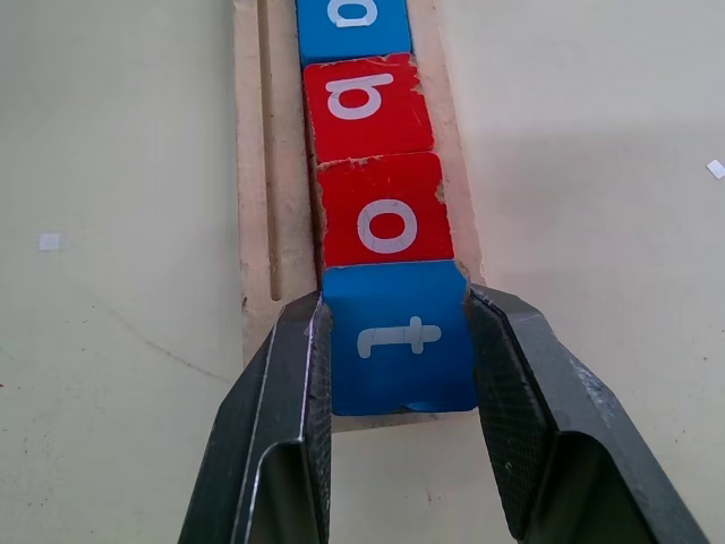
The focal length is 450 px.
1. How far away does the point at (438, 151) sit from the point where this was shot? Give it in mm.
around 117 mm
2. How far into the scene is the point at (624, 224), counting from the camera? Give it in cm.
around 12.1 cm
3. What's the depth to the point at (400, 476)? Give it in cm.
around 9.5 cm
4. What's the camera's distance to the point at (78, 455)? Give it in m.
around 0.103 m
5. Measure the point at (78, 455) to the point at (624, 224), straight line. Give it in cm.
around 14.9 cm
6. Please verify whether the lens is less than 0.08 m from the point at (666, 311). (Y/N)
N
